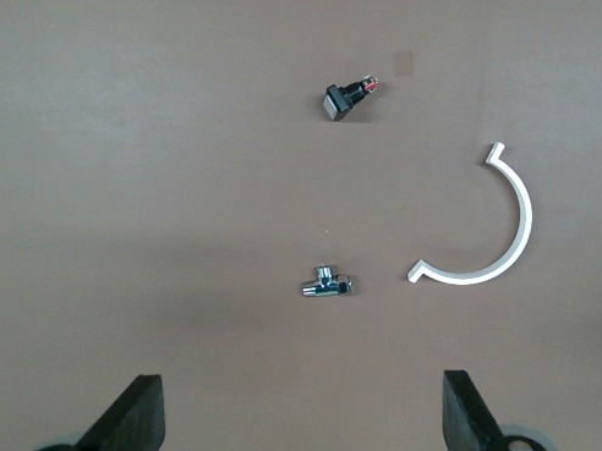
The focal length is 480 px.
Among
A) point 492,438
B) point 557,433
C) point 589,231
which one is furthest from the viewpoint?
point 557,433

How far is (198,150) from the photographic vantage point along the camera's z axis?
0.604 m

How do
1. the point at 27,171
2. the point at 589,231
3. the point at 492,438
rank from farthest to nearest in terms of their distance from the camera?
the point at 27,171 → the point at 589,231 → the point at 492,438

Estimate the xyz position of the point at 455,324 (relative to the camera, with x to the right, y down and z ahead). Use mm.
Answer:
(192, 122, 580)

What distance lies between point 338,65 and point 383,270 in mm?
257

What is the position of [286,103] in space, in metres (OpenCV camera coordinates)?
(-0.017, -0.150, 0.579)

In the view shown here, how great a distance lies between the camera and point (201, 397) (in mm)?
646

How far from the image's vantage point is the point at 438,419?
0.599 metres

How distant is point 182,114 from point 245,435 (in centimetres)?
42.7

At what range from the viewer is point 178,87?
0.598 meters

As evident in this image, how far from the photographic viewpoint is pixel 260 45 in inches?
22.64

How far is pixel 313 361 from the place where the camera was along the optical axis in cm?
61.5

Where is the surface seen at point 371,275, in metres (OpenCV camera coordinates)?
(0.088, 0.062, 0.589)

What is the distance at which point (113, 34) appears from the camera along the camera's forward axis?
1.977ft

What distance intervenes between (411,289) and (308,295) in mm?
128

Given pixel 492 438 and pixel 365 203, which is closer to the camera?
pixel 492 438

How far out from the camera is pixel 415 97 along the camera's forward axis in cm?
55.2

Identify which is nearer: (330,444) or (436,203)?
(436,203)

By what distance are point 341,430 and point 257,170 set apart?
353 mm

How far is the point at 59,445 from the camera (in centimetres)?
11.5

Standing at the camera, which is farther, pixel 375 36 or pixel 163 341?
pixel 163 341

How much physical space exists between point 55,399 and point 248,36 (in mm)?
550

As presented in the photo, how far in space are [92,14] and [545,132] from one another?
1.893ft
